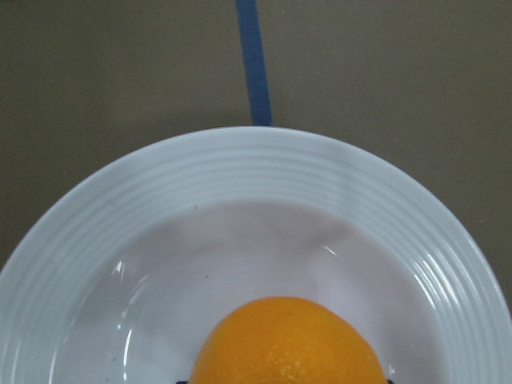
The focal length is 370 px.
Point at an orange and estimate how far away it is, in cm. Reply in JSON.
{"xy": [278, 340], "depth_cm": 12.6}
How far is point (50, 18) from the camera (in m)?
0.179
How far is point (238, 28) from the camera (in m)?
0.184
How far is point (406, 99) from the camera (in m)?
0.189
